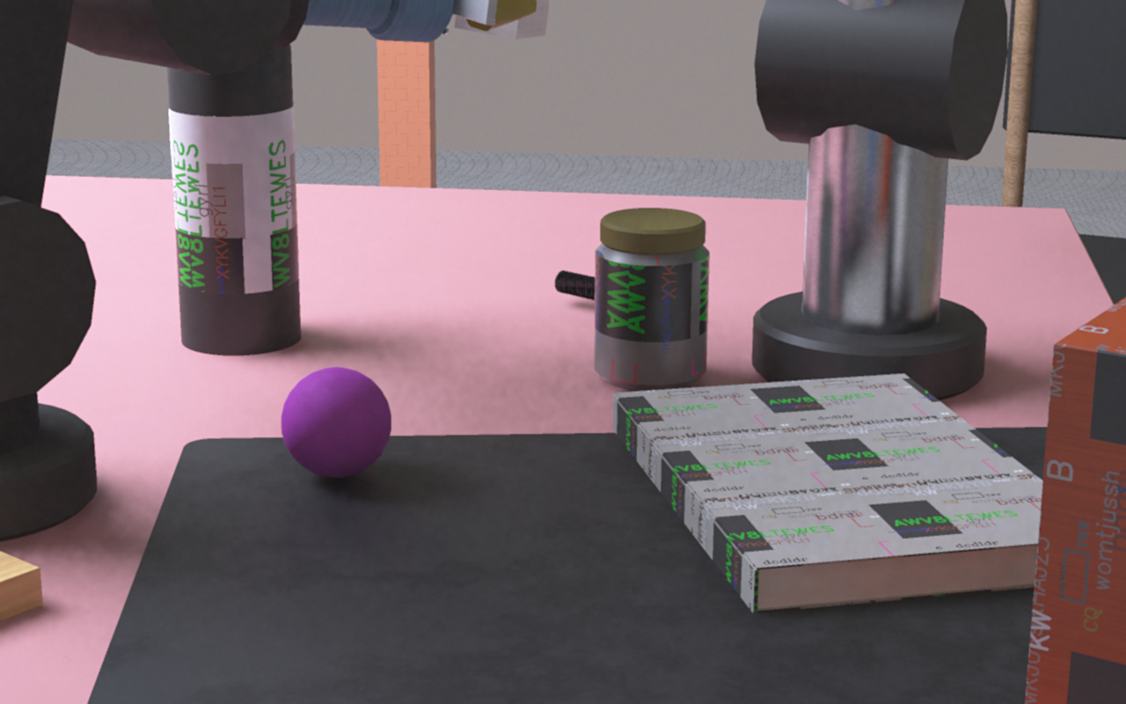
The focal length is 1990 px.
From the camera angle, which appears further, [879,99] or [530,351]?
[530,351]

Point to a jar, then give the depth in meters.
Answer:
(651, 298), 1.152 meters

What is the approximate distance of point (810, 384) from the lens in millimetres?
1113

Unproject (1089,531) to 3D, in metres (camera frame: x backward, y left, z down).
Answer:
(-0.740, -0.196, 0.066)

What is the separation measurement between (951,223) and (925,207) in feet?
1.481

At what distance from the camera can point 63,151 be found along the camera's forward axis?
217.40 inches

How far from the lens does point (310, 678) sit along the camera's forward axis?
80.7 centimetres

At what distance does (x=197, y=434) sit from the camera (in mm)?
1098

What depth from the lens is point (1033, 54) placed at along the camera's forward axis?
261.9cm

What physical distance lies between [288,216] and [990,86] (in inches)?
17.01

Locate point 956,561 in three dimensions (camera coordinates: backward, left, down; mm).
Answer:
(-888, -175, 93)

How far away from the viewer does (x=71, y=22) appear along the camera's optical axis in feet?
3.525

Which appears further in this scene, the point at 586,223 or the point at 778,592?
the point at 586,223

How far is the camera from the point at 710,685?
803 mm

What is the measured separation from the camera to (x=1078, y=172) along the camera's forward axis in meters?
5.327

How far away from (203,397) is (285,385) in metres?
0.050

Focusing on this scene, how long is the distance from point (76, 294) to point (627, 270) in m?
0.334

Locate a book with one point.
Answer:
(837, 489)

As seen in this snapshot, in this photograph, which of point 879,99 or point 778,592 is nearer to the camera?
point 778,592
